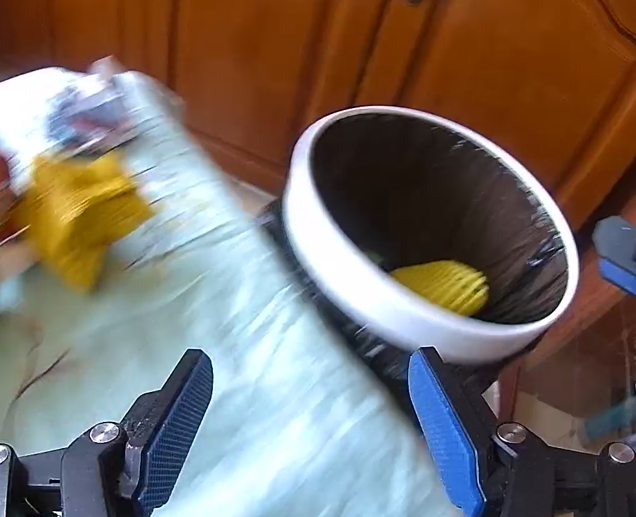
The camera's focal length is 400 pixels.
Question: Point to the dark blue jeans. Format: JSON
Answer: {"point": null}

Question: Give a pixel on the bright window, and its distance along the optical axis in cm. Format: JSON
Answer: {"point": null, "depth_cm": null}

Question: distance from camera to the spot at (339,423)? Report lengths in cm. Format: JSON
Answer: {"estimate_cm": 16.9}

